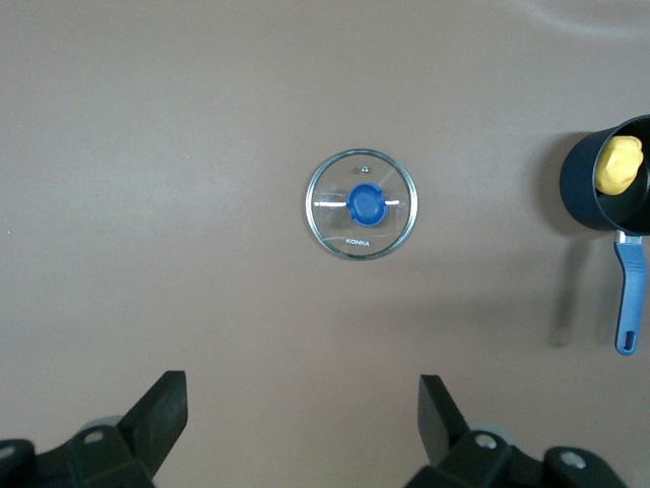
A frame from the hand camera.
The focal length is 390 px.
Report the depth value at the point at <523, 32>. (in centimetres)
Approximately 61.1 cm.
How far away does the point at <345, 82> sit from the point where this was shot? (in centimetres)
60.0 cm.
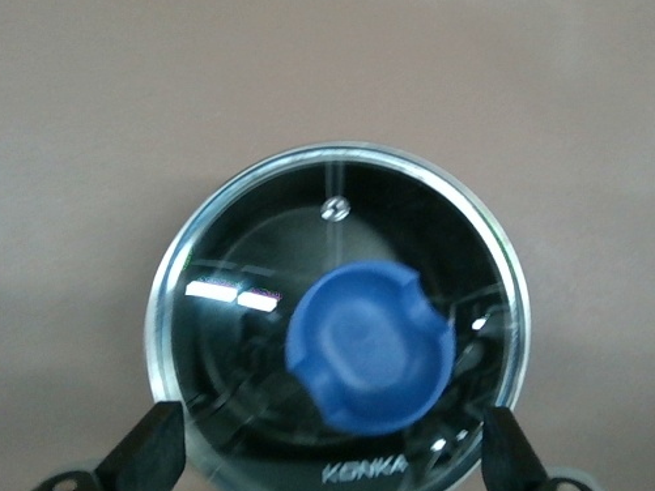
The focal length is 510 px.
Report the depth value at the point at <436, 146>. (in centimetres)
Approximately 32.7 cm.
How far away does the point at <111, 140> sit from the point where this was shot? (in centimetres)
30.4 cm.
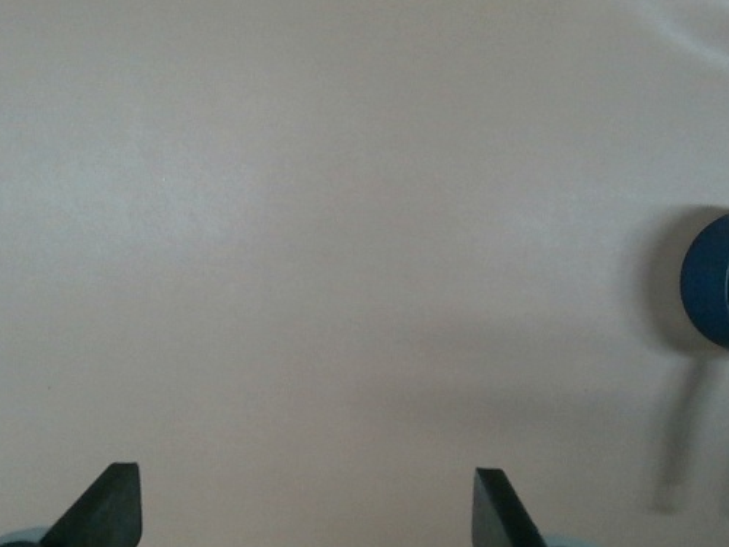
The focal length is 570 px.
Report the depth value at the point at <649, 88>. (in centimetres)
Approximately 64.1 cm.
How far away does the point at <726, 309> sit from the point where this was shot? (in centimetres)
57.7 cm.
